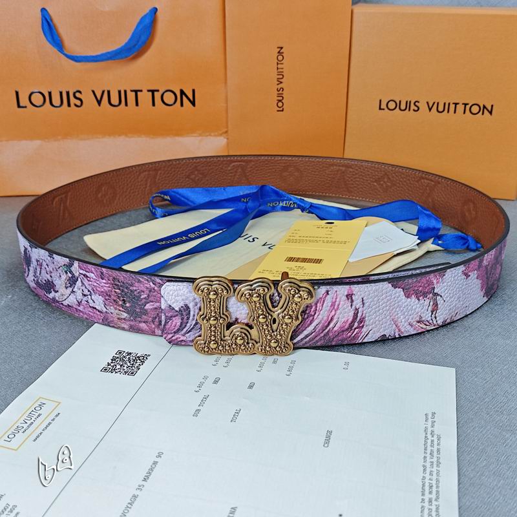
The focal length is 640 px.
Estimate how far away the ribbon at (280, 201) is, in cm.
50.8
